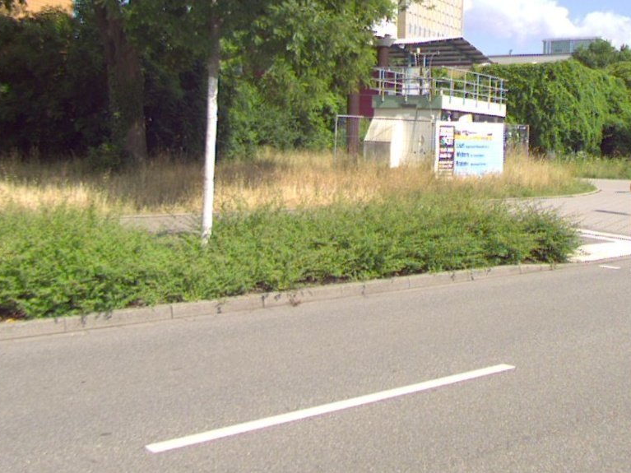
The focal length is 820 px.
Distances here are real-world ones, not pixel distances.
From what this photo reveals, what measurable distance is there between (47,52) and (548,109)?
97.8ft

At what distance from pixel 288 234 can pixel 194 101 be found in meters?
17.2

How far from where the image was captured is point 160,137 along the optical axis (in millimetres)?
27679

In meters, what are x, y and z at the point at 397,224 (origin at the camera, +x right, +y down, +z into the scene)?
(0.99, -0.15, 9.70)

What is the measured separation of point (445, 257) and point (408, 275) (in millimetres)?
522

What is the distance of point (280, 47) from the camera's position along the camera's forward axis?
8.64m

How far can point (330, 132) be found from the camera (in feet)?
171

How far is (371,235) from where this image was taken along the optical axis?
9520mm

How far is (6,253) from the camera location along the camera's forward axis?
23.1 feet

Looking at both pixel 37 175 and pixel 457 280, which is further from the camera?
pixel 37 175

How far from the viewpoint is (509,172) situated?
22900mm

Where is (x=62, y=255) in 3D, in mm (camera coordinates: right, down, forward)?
(-2260, 151, 7475)

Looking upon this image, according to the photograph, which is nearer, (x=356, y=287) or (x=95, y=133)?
(x=356, y=287)

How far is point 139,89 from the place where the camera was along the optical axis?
23.9m

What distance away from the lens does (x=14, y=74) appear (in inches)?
1025

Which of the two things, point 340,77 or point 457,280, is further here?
point 340,77

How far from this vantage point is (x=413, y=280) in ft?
31.4

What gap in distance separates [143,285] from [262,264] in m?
1.19

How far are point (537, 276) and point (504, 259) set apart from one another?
2.20ft

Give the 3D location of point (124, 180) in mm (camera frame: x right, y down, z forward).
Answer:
(-4069, -1171, 17631)

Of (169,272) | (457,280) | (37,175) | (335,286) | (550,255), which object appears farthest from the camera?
(37,175)

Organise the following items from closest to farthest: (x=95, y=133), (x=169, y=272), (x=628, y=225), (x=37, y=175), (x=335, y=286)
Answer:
1. (x=169, y=272)
2. (x=335, y=286)
3. (x=628, y=225)
4. (x=37, y=175)
5. (x=95, y=133)

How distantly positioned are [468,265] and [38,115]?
1819cm
